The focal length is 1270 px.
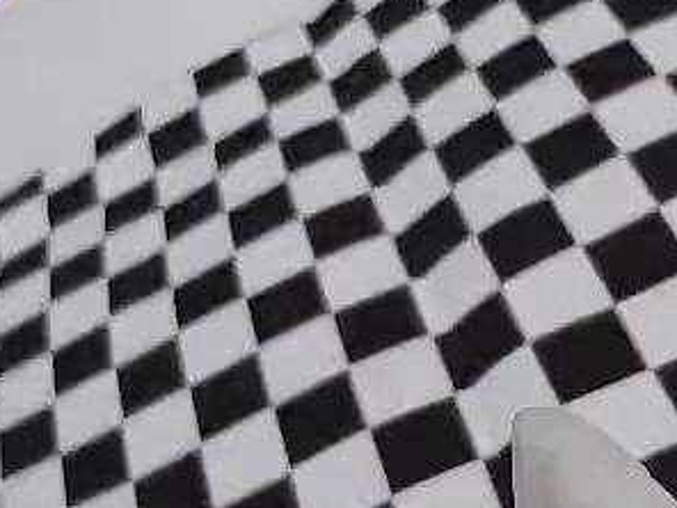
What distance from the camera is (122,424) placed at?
32.7cm

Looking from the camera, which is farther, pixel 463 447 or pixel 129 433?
pixel 129 433

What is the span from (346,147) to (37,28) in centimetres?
22.9

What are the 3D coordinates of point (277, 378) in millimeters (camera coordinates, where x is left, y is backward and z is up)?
(15, -311, -31)

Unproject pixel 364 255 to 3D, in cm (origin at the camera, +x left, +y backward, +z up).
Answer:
(-0.7, -33.1, 0.0)

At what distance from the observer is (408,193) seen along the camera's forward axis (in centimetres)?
34.3

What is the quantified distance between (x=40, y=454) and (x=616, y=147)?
175 mm

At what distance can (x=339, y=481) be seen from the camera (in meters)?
0.280

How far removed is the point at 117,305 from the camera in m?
0.365

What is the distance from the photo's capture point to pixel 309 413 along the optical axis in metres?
0.298

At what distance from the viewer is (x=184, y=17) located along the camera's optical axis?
477 millimetres

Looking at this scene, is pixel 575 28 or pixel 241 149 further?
pixel 241 149

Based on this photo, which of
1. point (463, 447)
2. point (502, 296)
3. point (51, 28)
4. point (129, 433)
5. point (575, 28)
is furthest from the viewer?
point (51, 28)

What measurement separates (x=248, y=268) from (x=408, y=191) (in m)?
0.049

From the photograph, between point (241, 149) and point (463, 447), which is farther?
point (241, 149)

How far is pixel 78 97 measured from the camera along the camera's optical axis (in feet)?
1.552

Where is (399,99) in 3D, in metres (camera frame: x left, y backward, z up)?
(-0.018, -0.374, 0.046)

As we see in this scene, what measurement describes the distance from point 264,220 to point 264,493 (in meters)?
0.099

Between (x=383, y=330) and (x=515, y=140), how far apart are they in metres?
0.064

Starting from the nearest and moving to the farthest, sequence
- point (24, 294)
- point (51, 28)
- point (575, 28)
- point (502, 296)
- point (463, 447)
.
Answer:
1. point (463, 447)
2. point (502, 296)
3. point (575, 28)
4. point (24, 294)
5. point (51, 28)

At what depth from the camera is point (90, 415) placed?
0.336 metres

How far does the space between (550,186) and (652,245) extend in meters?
0.038

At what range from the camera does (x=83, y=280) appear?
38.4cm
